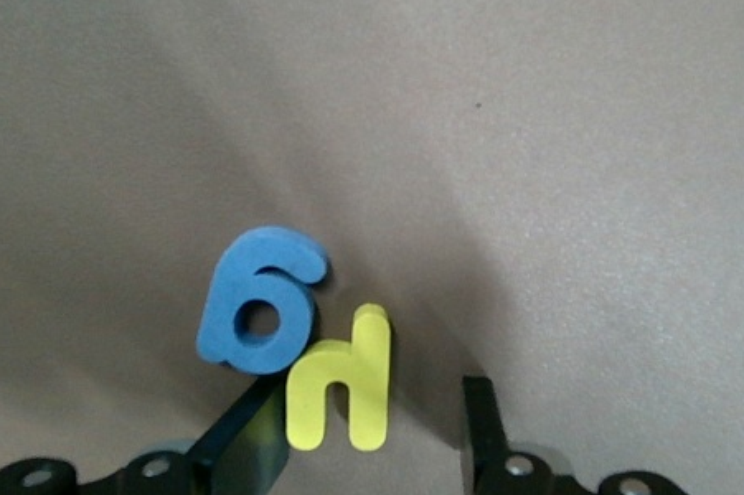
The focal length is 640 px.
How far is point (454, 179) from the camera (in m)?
0.143
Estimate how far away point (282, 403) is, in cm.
15.1
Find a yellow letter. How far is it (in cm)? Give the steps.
Position in the image: (360, 362)
Edge pixels: (289, 377), (388, 377)
Apparent size = 388 - 289 = 99 px
Real size: about 2.2 cm
Depth = focal length * real size / apparent size = 640 * 2.2 / 99 = 14.2 cm
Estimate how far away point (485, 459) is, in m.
0.122
